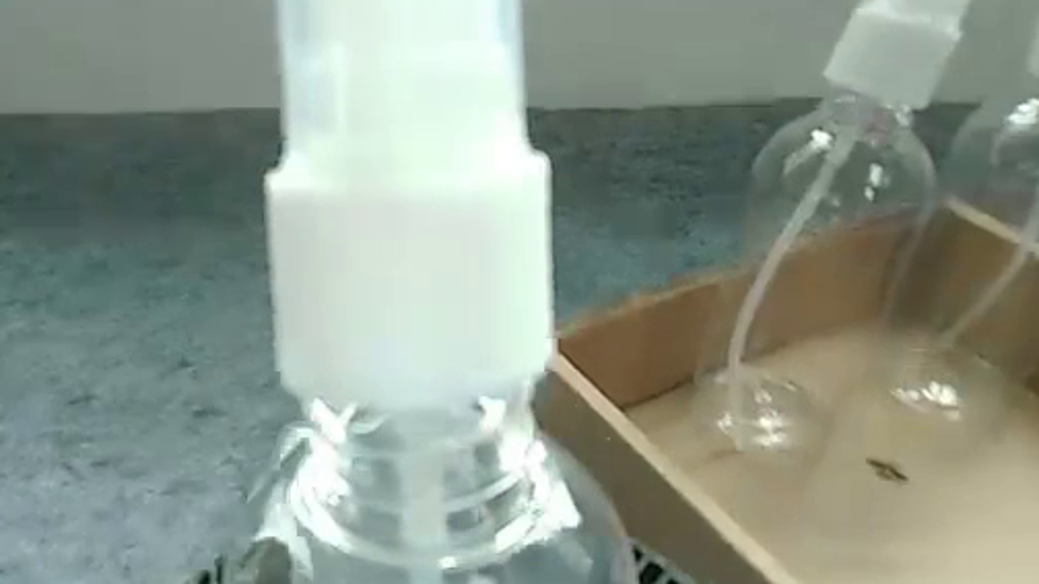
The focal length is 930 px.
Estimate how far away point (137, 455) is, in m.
0.278
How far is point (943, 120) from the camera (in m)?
0.421
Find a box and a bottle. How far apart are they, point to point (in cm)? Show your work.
Box: pixel (881, 576), depth ≈ 23.5 cm
Bottle: pixel (844, 166), depth ≈ 21.6 cm
Difference in the image plane ≈ 10.1 cm
Depth difference = 23.5 - 21.6 = 1.9 cm
Straight-line distance = √(difference in the image plane² + depth difference²) = √(10.1² + 1.9²) = 10.3 cm
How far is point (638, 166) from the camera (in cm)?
39.6
